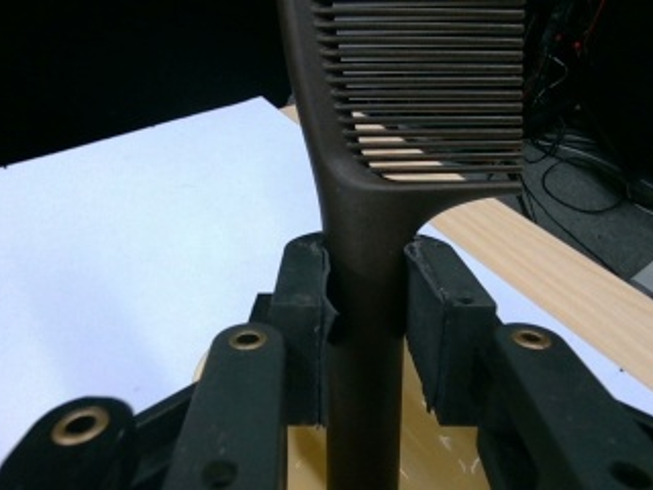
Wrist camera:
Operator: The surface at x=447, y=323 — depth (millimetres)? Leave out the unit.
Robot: 71
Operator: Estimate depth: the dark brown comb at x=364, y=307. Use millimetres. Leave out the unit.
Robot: 86
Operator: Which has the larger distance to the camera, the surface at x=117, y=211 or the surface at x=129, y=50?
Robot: surface at x=129, y=50
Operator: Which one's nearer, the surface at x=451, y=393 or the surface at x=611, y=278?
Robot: surface at x=451, y=393
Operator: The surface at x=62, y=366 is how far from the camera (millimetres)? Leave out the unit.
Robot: 241
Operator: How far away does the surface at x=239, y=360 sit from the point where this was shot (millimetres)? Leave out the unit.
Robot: 62
